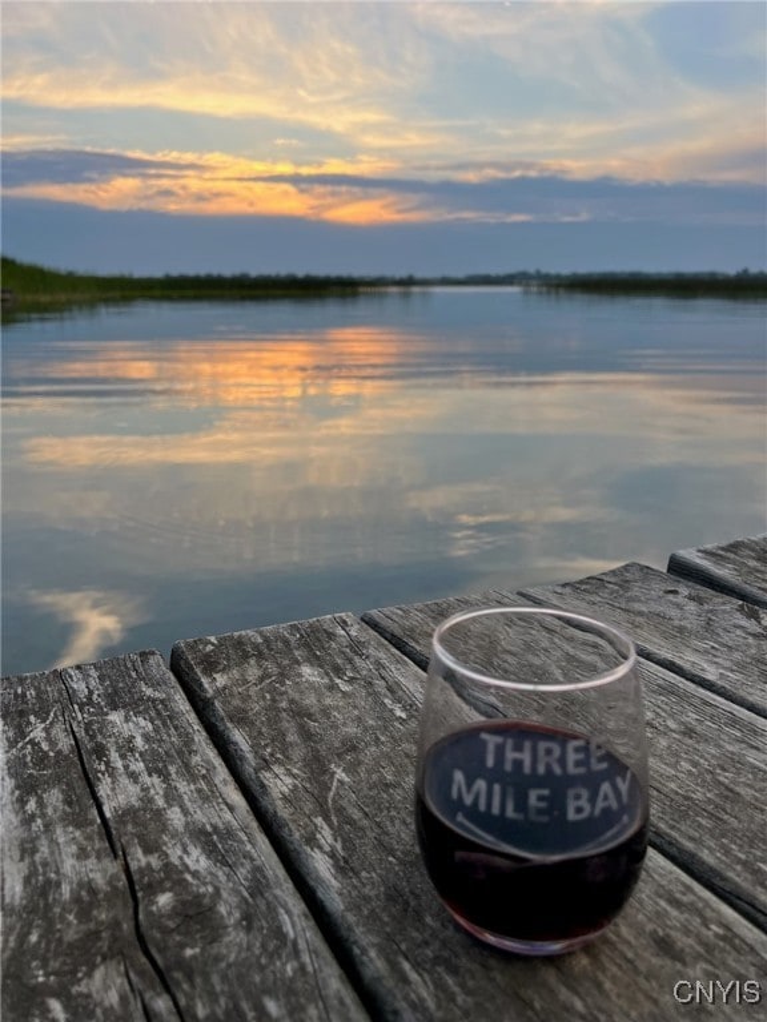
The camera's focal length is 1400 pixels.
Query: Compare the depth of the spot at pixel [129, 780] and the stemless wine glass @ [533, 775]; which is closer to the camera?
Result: stemless wine glass @ [533, 775]
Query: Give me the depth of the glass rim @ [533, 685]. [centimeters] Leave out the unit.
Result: 48.1
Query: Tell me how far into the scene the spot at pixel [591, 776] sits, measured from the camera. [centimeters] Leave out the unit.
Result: 49.4
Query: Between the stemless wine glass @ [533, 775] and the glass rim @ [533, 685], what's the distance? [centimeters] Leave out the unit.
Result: 3.4
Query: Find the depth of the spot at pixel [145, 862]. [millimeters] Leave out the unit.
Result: 579
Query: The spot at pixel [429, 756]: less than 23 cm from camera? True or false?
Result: false
